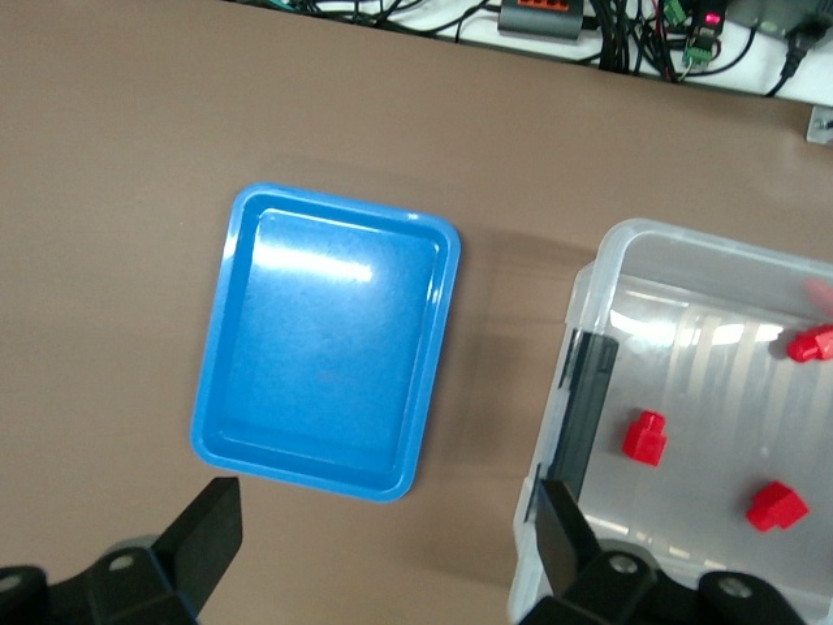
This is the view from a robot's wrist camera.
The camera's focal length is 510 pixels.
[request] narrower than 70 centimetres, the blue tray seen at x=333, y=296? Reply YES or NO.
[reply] YES
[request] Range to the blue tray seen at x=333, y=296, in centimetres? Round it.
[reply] 60 centimetres
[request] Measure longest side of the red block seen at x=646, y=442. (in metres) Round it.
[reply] 0.06 metres
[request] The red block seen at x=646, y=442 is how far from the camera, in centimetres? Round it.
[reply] 56 centimetres
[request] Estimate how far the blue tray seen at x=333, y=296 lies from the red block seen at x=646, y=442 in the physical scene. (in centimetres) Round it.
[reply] 39 centimetres
